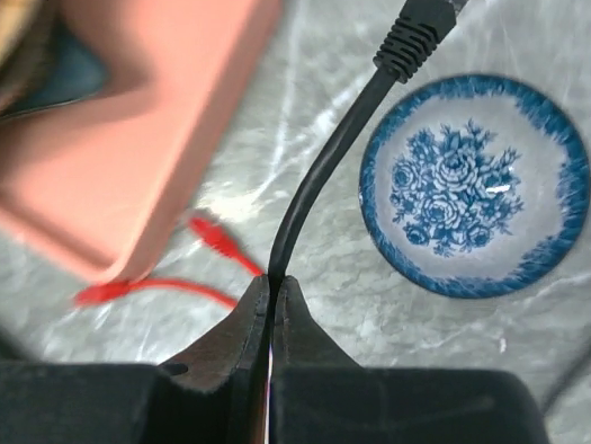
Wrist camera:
Pixel (460, 165) is at a depth of 278 mm.
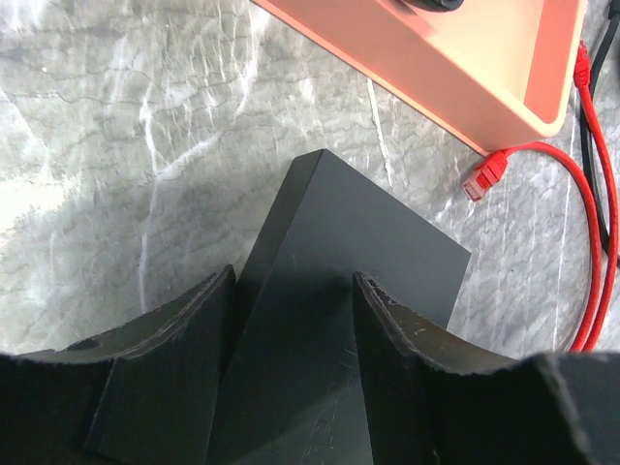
Pixel (416, 208) is at a depth of 206 mm.
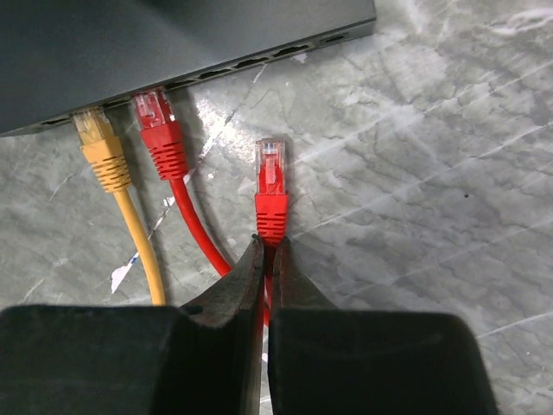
Pixel (214, 110) is at a depth of 140 mm.
